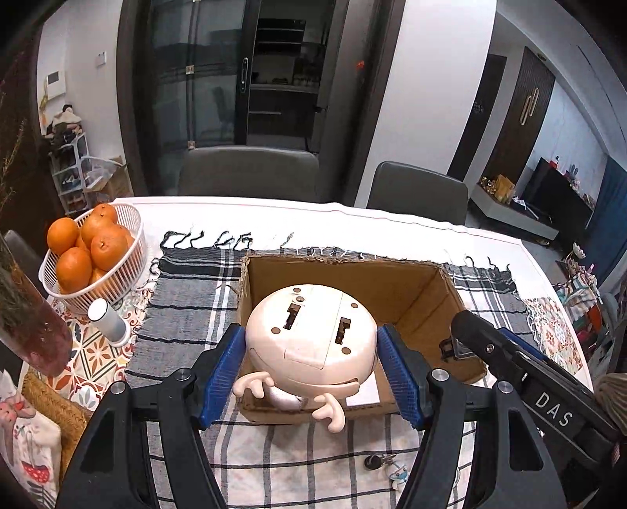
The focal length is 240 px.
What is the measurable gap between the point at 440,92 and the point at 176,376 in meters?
1.590

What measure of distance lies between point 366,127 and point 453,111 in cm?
59.1

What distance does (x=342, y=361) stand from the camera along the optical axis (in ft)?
0.356

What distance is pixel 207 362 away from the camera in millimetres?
84

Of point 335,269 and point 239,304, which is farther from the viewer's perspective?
point 335,269

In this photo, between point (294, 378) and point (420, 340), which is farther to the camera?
point (420, 340)

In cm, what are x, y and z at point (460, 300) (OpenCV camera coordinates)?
(17.0, 3.9, 23.4)

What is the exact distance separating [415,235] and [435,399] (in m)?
0.572

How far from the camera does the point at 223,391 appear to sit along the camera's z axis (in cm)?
8.1

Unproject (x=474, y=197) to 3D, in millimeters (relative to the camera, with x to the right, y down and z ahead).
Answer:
(1909, -797, 2260)

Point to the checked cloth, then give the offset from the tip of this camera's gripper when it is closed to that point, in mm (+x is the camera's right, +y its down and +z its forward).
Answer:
(188, 298), offset (-200, 18, 227)

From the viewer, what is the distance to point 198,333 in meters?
0.320

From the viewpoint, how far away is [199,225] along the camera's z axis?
0.484 meters

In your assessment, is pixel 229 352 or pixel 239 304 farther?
pixel 239 304

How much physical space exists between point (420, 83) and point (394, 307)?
52.48 inches

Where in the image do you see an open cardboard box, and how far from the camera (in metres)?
(353, 274), 0.266 metres

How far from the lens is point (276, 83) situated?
2545mm

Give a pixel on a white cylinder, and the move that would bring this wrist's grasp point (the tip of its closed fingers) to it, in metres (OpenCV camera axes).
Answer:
[108, 319], offset (-0.283, 0.040, 0.112)

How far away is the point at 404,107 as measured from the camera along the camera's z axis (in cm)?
106.8

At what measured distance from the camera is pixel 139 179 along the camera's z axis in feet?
4.323
